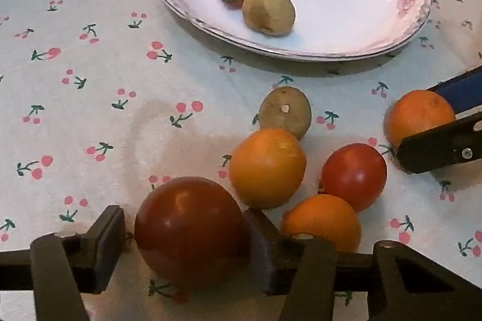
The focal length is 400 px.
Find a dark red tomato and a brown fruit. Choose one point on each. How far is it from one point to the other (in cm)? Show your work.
Dark red tomato: pixel (191, 232), depth ~ 13.0 cm
Brown fruit: pixel (285, 112), depth ~ 17.8 cm
Offset across the image ~ 6.0 cm
Depth offset = 17.8 - 13.0 = 4.8 cm
Straight-line distance = sqrt(offset across the image**2 + depth offset**2) = sqrt(6.0**2 + 4.8**2) = 7.7 cm
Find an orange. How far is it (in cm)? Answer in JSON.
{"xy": [419, 116], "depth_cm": 16.7}
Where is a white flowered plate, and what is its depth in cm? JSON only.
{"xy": [384, 9], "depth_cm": 22.9}
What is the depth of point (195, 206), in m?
0.134
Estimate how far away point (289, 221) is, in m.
0.151
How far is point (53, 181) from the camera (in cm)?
18.2
